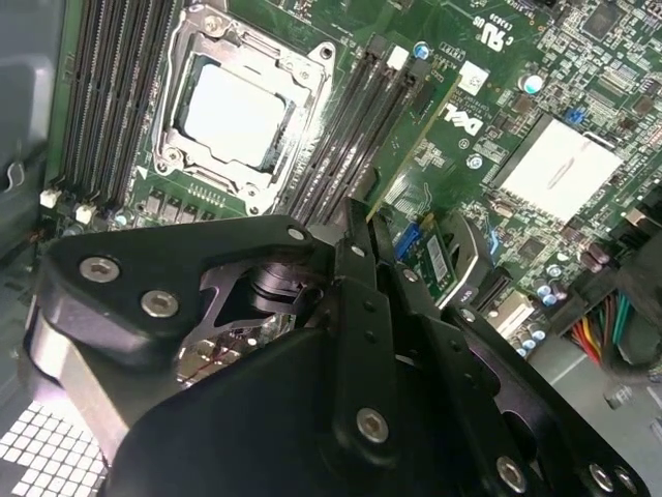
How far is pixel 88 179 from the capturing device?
23.2cm

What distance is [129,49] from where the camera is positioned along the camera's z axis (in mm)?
196

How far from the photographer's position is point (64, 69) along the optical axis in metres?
0.205

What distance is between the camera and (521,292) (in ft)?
0.842

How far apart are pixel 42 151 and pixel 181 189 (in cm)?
8.0

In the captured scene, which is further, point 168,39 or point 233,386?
point 168,39

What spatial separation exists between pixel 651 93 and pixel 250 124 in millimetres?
193

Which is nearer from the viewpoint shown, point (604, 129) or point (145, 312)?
point (145, 312)

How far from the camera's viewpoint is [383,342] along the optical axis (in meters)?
0.086

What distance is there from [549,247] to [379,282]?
0.153 m

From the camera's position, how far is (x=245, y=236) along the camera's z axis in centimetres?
10.7

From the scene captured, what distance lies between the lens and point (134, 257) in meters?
0.080

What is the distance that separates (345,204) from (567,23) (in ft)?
0.426

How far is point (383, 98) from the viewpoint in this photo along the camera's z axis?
200 millimetres

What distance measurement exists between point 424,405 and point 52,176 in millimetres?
244

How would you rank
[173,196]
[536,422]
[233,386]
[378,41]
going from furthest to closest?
[173,196] > [378,41] > [536,422] > [233,386]

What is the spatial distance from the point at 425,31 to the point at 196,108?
0.116 metres

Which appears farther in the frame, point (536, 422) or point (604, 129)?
point (604, 129)

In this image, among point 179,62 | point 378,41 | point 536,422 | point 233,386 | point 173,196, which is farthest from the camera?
point 173,196

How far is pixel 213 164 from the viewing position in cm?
22.1

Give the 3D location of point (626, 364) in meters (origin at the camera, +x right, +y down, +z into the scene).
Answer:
(0.148, 0.060, 0.202)

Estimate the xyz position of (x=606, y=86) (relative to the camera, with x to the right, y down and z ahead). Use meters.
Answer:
(0.131, -0.075, 0.192)

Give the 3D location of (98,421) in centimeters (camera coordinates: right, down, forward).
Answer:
(-3.8, 2.9, 6.7)
